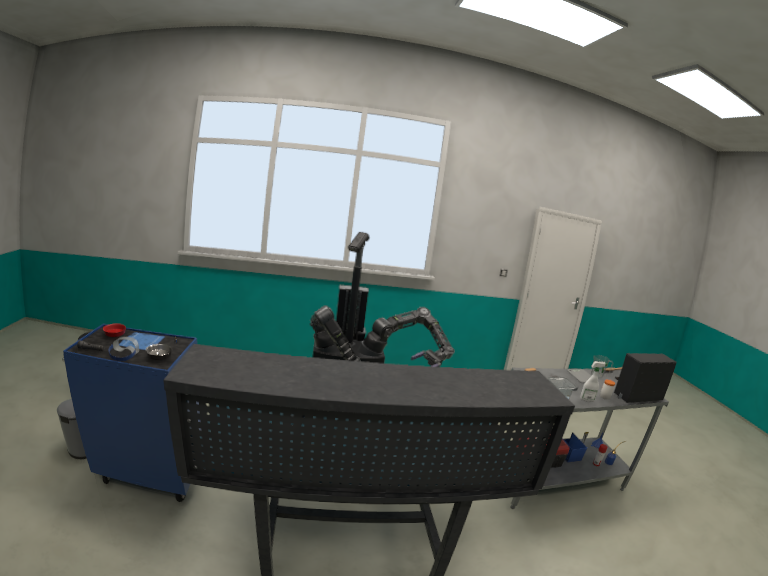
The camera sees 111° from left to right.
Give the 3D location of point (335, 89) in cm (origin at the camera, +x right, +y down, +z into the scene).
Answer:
(-49.3, -201.9, 365.4)

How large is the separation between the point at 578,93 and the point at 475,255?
237.1cm

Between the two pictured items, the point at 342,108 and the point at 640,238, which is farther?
the point at 640,238

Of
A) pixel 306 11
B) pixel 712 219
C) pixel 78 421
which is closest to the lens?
pixel 78 421

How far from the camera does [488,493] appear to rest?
4.734ft

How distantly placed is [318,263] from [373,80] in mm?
1992

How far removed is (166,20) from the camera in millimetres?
3021

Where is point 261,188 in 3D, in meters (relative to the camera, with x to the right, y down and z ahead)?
(-1.250, -1.015, 3.815)

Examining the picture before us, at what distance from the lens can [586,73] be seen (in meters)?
3.396

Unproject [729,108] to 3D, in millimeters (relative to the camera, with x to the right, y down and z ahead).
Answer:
(3620, -1881, 2705)

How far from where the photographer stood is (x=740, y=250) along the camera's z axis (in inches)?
154.69

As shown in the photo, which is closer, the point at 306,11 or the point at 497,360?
the point at 306,11

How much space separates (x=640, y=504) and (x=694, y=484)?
0.792 metres

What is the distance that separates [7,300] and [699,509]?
7.588 metres

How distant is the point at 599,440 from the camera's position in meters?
2.796

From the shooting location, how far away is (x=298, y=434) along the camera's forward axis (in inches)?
51.33

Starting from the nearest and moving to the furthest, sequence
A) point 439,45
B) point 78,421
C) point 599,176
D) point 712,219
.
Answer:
point 78,421, point 439,45, point 599,176, point 712,219

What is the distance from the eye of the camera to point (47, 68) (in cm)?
306.1

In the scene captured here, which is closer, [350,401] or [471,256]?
[350,401]

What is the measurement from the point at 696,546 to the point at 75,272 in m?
6.586

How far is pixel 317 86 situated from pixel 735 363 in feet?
20.783

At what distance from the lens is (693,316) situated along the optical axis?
4.787m

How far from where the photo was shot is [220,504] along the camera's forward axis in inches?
80.56
